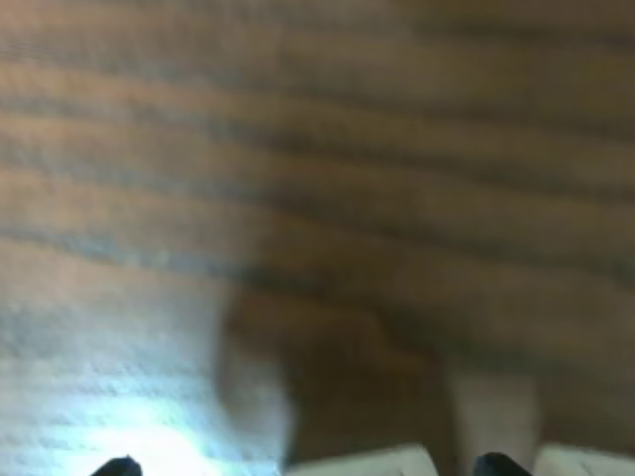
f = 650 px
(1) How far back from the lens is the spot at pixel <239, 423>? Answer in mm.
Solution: Its depth is about 124 mm.
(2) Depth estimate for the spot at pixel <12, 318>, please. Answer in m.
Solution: Its depth is about 0.124 m.
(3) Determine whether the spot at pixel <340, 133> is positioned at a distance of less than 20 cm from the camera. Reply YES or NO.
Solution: YES.
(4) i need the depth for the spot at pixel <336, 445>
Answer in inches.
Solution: I'd say 4.9 in.
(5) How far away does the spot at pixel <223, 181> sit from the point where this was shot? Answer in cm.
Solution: 12.3 cm, roughly.
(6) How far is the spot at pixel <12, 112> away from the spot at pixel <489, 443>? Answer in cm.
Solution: Somewhere around 11.2 cm.
